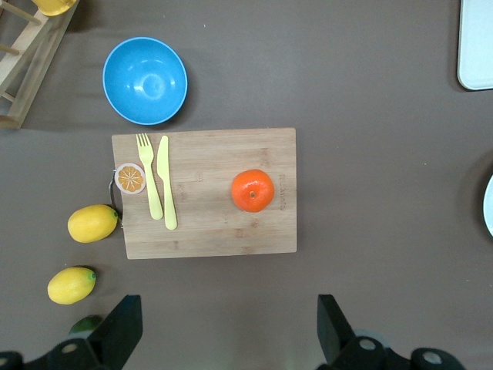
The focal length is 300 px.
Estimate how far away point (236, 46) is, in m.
0.520
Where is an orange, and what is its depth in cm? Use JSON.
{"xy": [252, 186], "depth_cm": 49.6}
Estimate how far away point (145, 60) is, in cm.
50.0
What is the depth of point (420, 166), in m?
0.569
